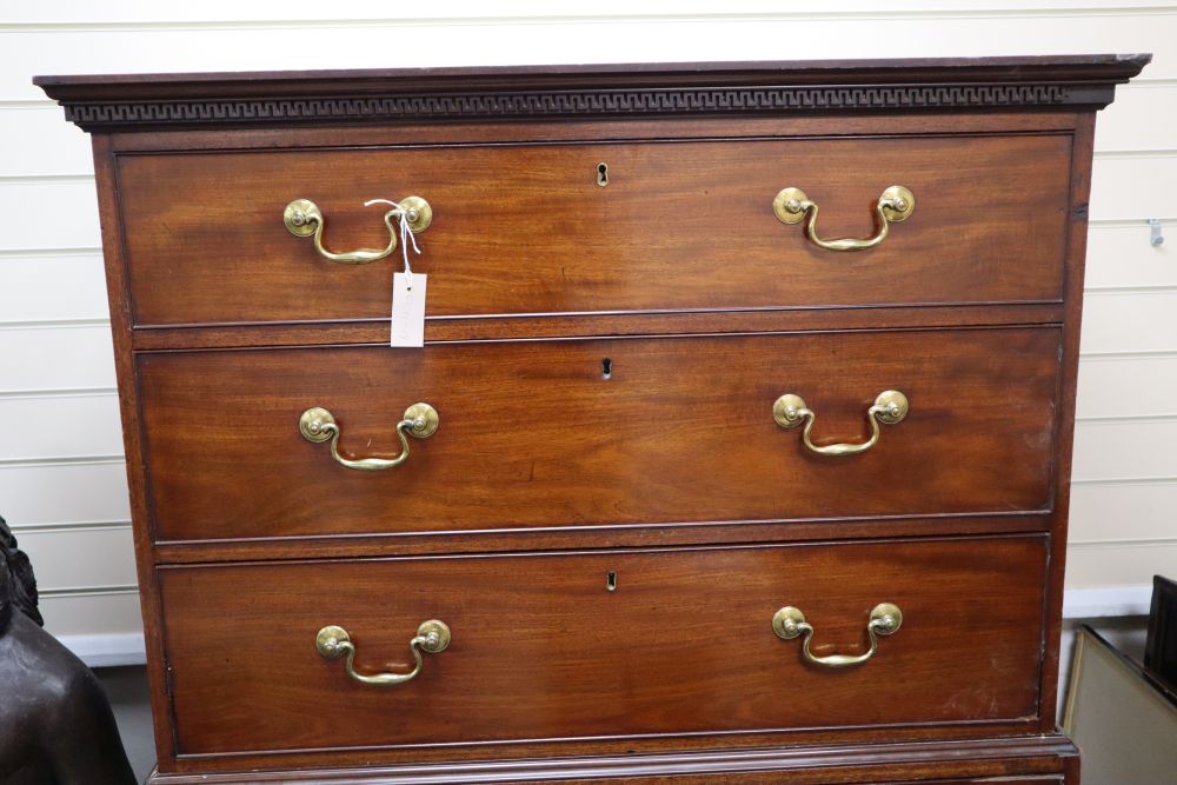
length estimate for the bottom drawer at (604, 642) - 933 mm
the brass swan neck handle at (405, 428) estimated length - 135 mm
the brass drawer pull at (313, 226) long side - 139 mm
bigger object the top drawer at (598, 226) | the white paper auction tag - the top drawer
